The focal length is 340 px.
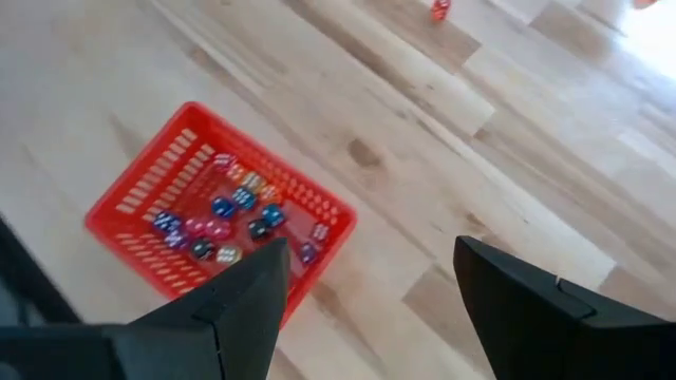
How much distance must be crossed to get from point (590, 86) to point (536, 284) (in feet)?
1.01

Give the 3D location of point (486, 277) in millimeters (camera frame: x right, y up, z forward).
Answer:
(35, -22, 85)

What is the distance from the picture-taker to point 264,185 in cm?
27.7

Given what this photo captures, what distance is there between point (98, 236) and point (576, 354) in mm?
263

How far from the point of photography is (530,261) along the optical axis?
0.26m

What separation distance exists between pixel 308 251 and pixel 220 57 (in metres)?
0.21

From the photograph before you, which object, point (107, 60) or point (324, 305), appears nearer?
point (324, 305)

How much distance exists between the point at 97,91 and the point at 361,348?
33.2 centimetres

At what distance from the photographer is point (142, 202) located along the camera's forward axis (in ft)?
0.84

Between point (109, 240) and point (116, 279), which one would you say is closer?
point (109, 240)

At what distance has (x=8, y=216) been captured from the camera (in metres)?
0.29

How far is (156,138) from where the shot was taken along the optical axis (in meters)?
0.24

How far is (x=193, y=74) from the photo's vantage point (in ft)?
1.06

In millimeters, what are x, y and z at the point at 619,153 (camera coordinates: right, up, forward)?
(226, 30, 280)

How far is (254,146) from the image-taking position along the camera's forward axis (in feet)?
0.78

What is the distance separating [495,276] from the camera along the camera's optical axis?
0.08m

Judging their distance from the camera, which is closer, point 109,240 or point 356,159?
point 109,240
